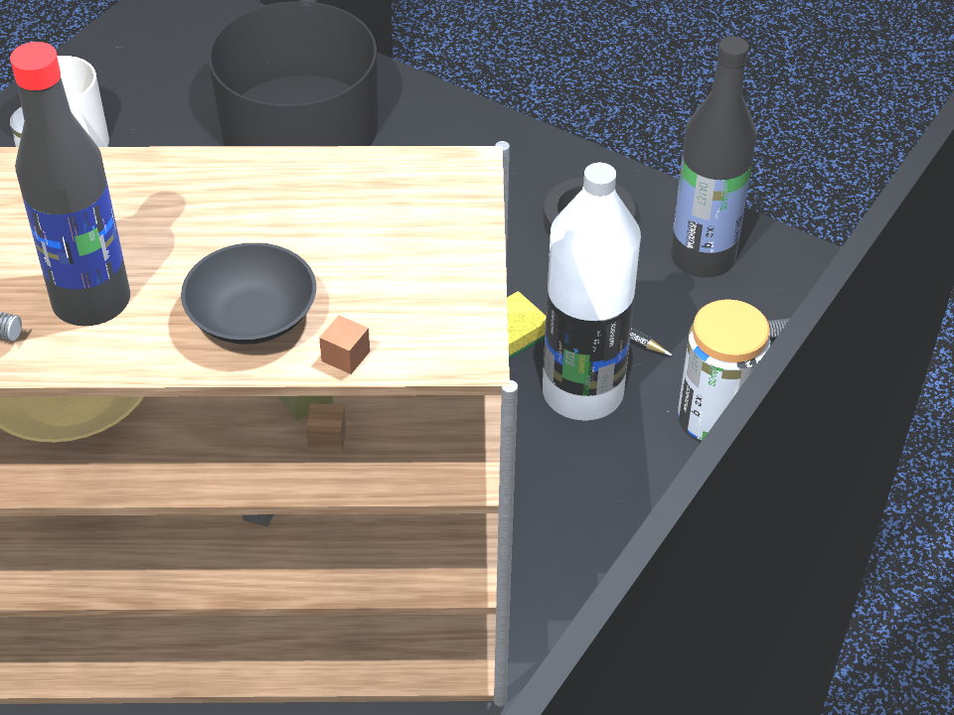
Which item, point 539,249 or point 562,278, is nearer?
point 562,278

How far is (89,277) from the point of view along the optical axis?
1.240 m

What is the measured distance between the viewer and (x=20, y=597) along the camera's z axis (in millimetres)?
1460

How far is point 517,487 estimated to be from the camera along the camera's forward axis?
1.738 m

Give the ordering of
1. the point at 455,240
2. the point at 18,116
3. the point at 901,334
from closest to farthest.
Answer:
1. the point at 455,240
2. the point at 901,334
3. the point at 18,116

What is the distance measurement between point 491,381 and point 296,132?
0.830 meters

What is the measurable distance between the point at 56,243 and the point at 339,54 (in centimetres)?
97.4

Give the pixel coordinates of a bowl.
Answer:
(248, 292)

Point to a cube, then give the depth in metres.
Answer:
(326,428), 1.363 metres

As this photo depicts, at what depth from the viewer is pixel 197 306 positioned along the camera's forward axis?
126.9 centimetres

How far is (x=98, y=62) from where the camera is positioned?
2192mm

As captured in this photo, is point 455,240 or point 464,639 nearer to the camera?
point 455,240

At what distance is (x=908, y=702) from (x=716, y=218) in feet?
3.655

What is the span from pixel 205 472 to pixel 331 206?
0.237 m

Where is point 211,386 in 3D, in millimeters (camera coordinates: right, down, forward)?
(-194, 21, 1237)

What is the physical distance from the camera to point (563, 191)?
6.557ft

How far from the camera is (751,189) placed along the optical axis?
3425 mm

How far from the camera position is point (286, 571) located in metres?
1.480

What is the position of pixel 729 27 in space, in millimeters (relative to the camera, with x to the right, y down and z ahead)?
(562, -735, 3777)
